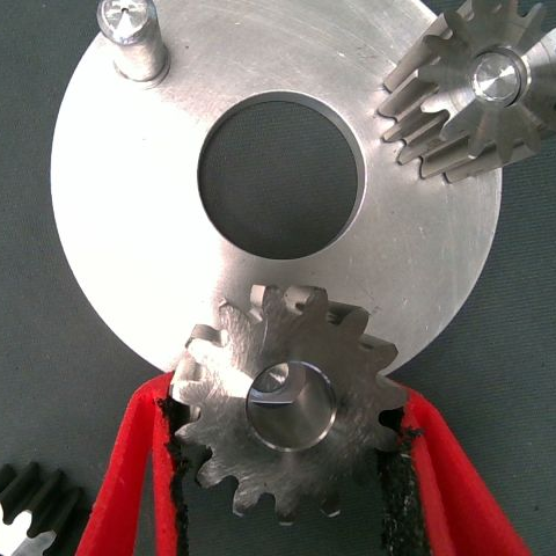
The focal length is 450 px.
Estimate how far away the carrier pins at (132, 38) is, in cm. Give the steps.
True size ≈ 1.2 cm
Edges: (114, 43), (160, 31)
Size in the image = √((160 − 114)² + (43 − 31)²) = 48 px
Distance from the camera = focal length × true size ÷ size in the image = 450 × 1.2 ÷ 48 = 11.2 cm
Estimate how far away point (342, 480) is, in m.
0.078
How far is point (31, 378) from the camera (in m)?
0.138
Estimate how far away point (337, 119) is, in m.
0.136
